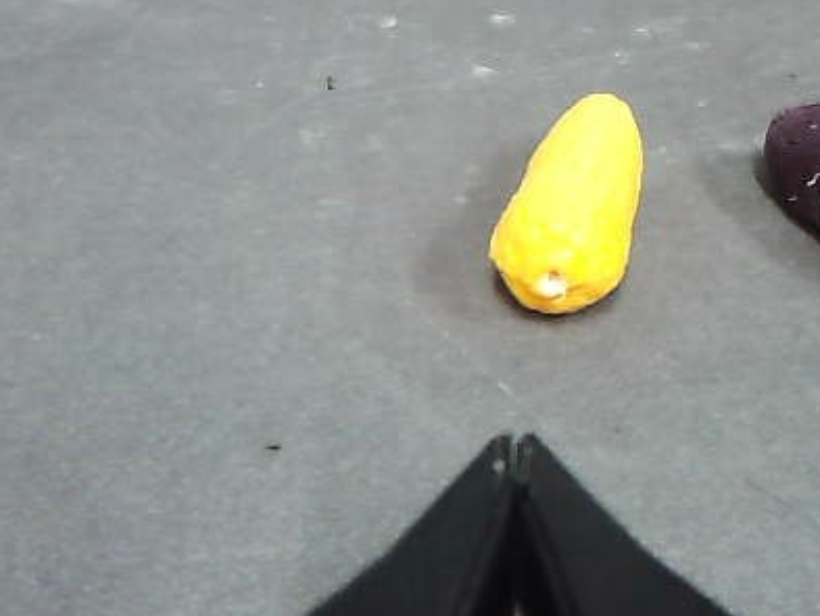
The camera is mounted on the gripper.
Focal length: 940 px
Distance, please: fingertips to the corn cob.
18.2 cm
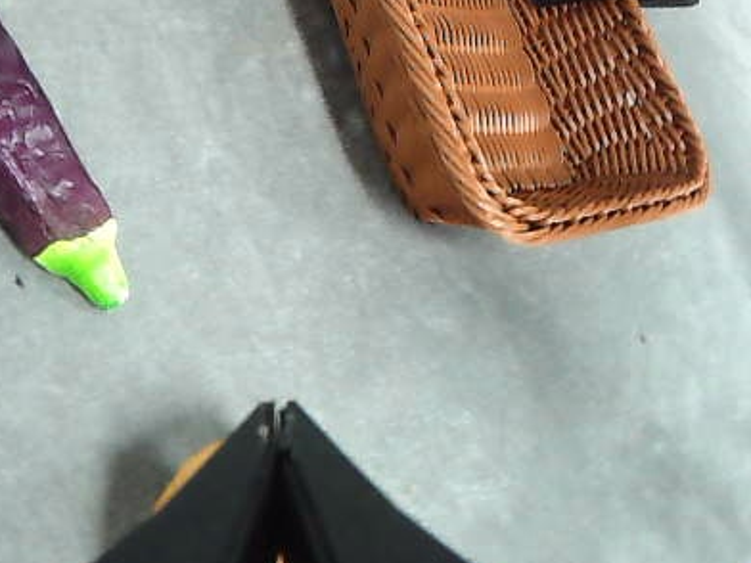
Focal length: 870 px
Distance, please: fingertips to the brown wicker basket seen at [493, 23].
40.3 cm
